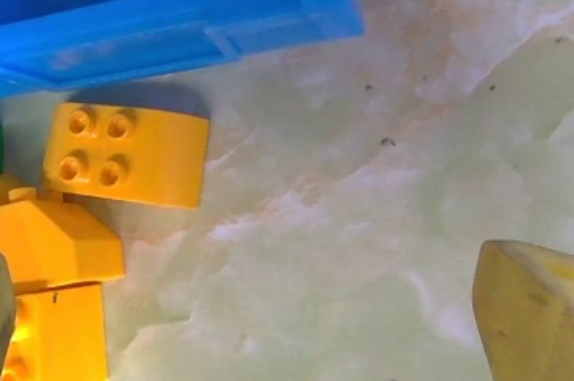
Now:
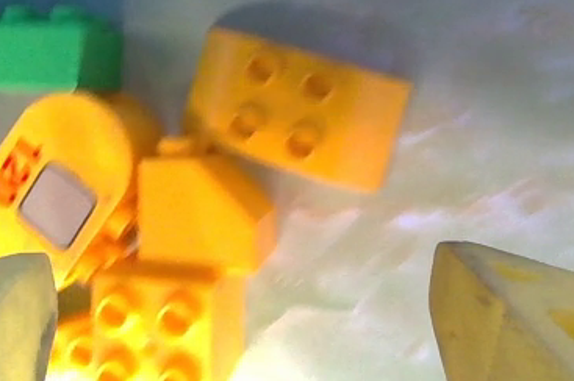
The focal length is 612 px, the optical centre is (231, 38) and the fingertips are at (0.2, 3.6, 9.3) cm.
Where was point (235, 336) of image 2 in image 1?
[84, 352]
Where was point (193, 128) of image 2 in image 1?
[41, 183]
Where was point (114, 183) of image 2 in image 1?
out of view
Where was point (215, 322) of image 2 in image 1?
[45, 326]
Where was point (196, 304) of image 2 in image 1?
[27, 311]
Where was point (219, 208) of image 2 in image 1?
[45, 233]
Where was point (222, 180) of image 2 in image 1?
[48, 211]
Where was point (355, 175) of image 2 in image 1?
[166, 195]
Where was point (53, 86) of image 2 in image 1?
out of view
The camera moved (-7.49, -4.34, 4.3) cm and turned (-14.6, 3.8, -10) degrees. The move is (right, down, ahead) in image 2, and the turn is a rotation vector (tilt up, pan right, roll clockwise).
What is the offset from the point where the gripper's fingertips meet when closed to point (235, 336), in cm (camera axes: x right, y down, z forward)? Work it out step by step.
In image 1: (84, 352)
Lens distortion: small
With the camera's turn undone = (84, 352) rotated by (14.6, -3.8, 10) degrees = (19, 148)
Parallax in x = 19 − 235 = -216 px
Pixels from centre = 19 − 231 = -212 px
Depth = (focal length × move right − pixels from centre × move ahead) ÷ parallax = (612 × (-7.49) − (-212) × 4.3) ÷ (-216) = (-4583.88 − (-911.6)) ÷ (-216) = -3672.28 ÷ (-216) = 17.0 cm
Right of the camera = (x − centre x) × depth ÷ focal length = (235 − 231) × 17.0 ÷ 612 = 0.1 cm
Down from the camera = (y − centre y) × depth ÷ focal length = (336 − 38) × 17.0 ÷ 612 = 8.3 cm
Offset = (right, down, depth) − fingertips = (0.1, 8.3, 17.0) − (0.2, 3.6, 9.3) = (-0.1, 4.7, 7.7) cm
Between the fingers? no
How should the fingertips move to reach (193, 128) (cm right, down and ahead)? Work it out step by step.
In image 1: (41, 183)
Lens distortion: small
With the camera's turn undone = (41, 183) rotated by (14.6, -3.8, 10) degrees = (-9, -12)
Parallax in x = -9 − 193 = -202 px
Pixels from centre = -9 − 231 = -240 px
Depth = (focal length × move right − pixels from centre × move ahead) ÷ parallax = (612 × (-7.49) − (-240) × 4.3) ÷ (-202) = (-4583.88 − (-1032)) ÷ (-202) = -3551.88 ÷ (-202) = 17.6 cm
Right of the camera = (x − centre x) × depth ÷ focal length = (193 − 231) × 17.6 ÷ 612 = -1.1 cm
Down from the camera = (y − centre y) × depth ÷ focal length = (128 − 38) × 17.6 ÷ 612 = 2.6 cm
Offset = (right, down, depth) − fingertips = (-1.1, 2.6, 17.6) − (0.2, 3.6, 9.3) = (-1.3, -1.0, 8.3) cm
Between the fingers? no
